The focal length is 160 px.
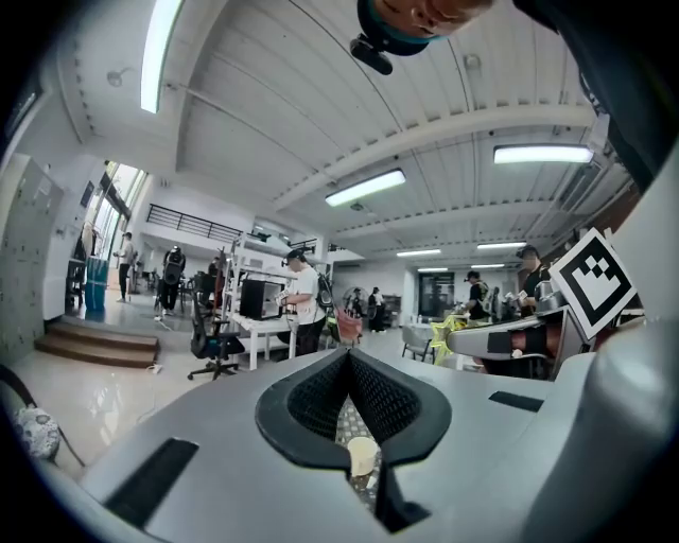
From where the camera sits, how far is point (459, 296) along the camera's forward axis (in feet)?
17.139

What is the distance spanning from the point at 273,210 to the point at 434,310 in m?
6.112

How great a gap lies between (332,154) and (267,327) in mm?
2166

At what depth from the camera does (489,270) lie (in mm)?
4598

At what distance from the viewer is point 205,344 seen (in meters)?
1.204

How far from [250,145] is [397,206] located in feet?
8.217

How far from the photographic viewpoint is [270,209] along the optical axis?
9.551 feet

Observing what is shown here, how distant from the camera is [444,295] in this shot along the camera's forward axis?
539.8 cm

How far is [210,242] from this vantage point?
5902 mm

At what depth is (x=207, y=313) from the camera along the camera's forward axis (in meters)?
2.590

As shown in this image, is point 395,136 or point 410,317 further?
point 410,317

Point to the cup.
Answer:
[363, 456]

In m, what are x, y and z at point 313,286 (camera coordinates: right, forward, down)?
(-0.319, 1.710, 0.179)

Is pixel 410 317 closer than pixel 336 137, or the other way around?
pixel 336 137

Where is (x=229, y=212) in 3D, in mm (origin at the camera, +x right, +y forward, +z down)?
(-5430, 6504, -2780)

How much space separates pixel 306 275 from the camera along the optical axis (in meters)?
1.748

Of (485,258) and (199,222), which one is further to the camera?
(199,222)

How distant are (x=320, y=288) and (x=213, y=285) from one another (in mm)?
2507
